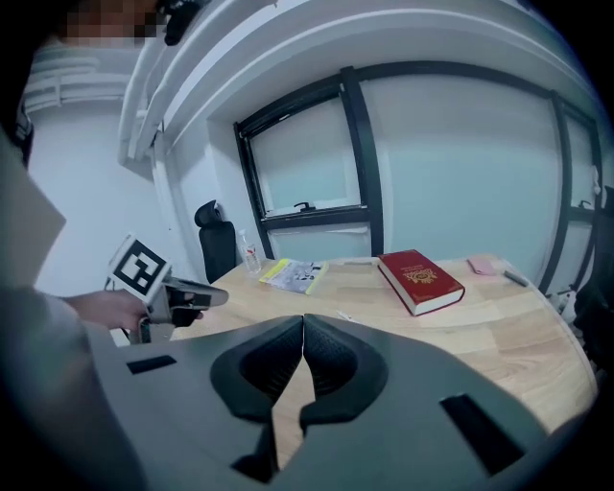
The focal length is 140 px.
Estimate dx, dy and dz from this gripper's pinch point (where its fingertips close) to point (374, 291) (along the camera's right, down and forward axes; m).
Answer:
(0.237, 0.107, 0.327)

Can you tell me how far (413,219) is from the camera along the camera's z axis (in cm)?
79.1

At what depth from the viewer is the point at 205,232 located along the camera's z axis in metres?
1.047

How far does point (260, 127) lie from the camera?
912 mm

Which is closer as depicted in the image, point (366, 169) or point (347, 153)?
point (366, 169)

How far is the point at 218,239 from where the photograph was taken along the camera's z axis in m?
0.971

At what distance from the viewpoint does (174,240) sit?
1.122m

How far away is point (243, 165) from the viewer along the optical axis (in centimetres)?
106.2

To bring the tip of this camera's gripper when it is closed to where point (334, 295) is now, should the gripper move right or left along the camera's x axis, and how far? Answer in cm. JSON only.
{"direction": "right", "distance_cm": 10.6}

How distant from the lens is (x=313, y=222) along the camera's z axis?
104.3 centimetres

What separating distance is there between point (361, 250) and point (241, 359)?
1.058m

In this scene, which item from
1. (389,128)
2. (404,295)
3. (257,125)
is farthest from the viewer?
(257,125)

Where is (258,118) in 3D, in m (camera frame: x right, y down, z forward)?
(-0.355, -0.958, 0.879)

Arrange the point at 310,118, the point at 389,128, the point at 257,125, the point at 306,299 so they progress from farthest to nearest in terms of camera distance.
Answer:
1. the point at 257,125
2. the point at 310,118
3. the point at 389,128
4. the point at 306,299

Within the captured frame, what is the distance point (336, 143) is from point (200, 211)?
1.098 m

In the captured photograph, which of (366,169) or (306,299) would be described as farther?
(366,169)

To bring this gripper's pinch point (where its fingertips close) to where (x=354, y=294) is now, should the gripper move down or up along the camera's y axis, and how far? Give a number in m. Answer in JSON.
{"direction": "down", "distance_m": 0.118}

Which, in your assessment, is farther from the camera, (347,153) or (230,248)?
(230,248)

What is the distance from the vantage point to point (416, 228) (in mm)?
800

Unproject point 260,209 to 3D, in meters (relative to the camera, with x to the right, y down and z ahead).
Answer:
(-0.380, -0.284, 1.194)

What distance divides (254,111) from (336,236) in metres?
1.176

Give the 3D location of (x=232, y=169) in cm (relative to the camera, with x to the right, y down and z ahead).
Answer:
(-56.8, -57.9, 99.7)

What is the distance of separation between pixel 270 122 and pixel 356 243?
1.107 metres

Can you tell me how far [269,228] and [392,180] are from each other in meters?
1.013

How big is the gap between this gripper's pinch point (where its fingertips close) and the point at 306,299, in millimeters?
388

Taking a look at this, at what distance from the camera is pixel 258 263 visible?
734 mm

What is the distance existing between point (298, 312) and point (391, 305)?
0.910 ft
